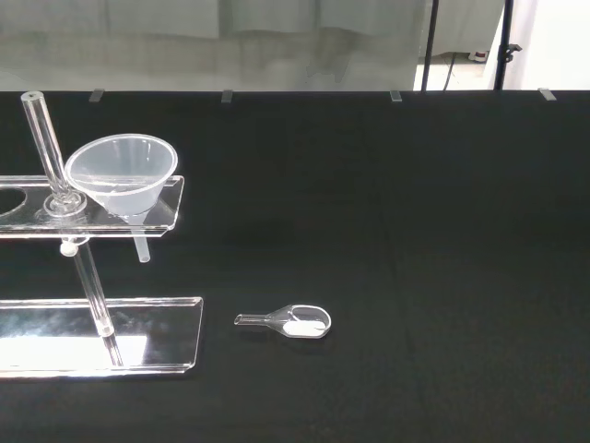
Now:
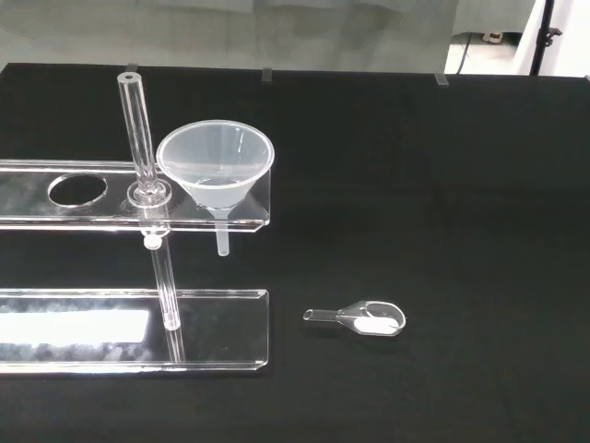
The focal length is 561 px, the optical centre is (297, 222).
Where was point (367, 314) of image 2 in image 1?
[293, 317]
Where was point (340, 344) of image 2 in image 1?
[268, 347]
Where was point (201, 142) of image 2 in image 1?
[113, 155]
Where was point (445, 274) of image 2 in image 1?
[377, 279]
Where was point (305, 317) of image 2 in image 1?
[235, 322]
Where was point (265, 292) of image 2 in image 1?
[200, 299]
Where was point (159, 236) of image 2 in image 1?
[78, 243]
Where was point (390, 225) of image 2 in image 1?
[329, 234]
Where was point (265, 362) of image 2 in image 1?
[192, 364]
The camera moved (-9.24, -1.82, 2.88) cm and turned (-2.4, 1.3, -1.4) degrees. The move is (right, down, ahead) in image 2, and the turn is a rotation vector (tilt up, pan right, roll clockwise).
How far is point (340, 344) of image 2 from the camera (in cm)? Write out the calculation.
In image 1: (268, 347)
Lens distortion: small
With the camera's turn undone = (268, 347) rotated by (2.4, -1.3, 1.4) degrees = (253, 322)
Disparity in x = 253 − 340 = -87 px
Pixels from centre = 253 − 297 = -44 px
Depth = (focal length × move right − pixels from centre × move ahead) / disparity = (561 × (-9.24) − (-44) × 2.88) / (-87) = (-5183.64 − (-126.72)) / (-87) = -5056.92 / (-87) = 58.1 cm
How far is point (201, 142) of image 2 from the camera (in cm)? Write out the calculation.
In image 1: (113, 155)
Lens distortion: small
With the camera's turn undone = (113, 155) rotated by (2.4, -1.3, 1.4) degrees = (100, 126)
Disparity in x = 100 − 201 = -101 px
Pixels from centre = 100 − 297 = -197 px
Depth = (focal length × move right − pixels from centre × move ahead) / disparity = (561 × (-9.24) − (-197) × 2.88) / (-101) = (-5183.64 − (-567.36)) / (-101) = -4616.28 / (-101) = 45.7 cm
